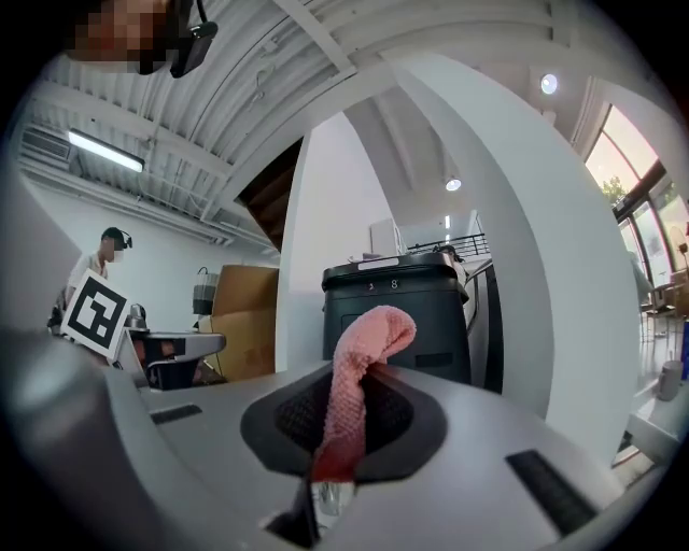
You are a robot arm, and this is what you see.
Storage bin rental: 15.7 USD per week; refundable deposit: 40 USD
1. Based on this photo, what's the distance between the cloth at (355, 377) and the spot at (222, 262)? Measure in meters.
3.84 m
2. Between the cloth at (355, 377) and the spot at (432, 368), which is at greater depth?
the spot at (432, 368)
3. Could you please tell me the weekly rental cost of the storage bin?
The weekly rental cost is 15.7 USD.
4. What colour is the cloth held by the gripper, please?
The cloth is pink.
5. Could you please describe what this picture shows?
A gripper holds up a piece of fabric in a white-walled indoor space, with a large lidded bin ahead and a person in a cap off to the left.
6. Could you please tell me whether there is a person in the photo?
Yes, there is.
